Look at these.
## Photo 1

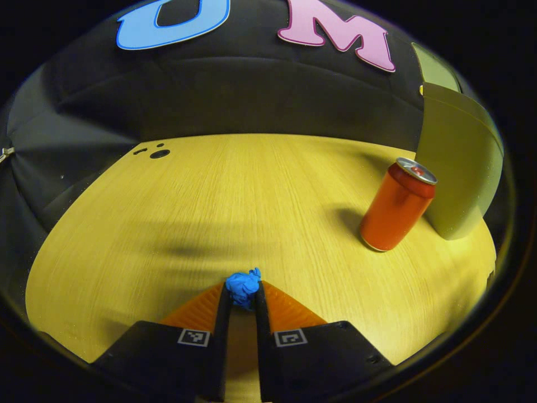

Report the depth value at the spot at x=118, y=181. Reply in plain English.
That's 0.265 m.
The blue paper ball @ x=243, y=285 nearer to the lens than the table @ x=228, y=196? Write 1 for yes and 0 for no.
1
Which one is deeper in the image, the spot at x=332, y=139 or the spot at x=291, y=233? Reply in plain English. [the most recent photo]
The spot at x=332, y=139 sits farther back.
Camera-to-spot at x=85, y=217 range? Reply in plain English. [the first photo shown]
The depth is 0.173 m.
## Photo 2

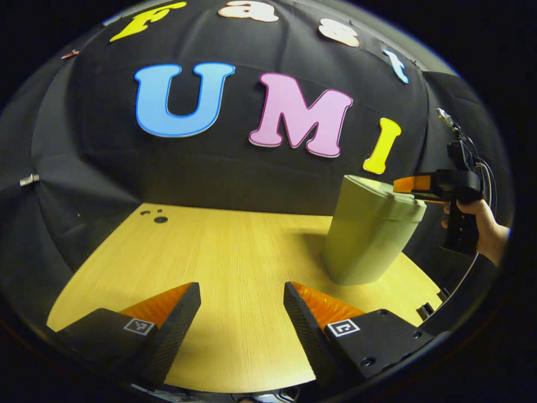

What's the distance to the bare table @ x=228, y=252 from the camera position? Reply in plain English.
Depth: 0.489 m.
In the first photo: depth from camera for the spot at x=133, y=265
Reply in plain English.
0.136 m, roughly.
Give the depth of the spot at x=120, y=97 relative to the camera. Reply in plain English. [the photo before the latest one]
Depth: 0.281 m.
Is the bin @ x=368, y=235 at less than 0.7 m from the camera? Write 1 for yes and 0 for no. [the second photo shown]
1
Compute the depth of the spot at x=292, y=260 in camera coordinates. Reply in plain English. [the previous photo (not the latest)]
Its depth is about 0.172 m.
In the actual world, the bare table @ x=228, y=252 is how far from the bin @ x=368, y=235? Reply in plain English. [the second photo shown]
That's roughly 0.375 m.
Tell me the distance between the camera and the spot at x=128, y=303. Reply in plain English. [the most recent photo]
Looks like 0.223 m.
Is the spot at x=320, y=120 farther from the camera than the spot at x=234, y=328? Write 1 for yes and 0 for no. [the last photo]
1
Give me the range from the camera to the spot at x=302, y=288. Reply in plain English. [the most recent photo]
About 0.131 m.
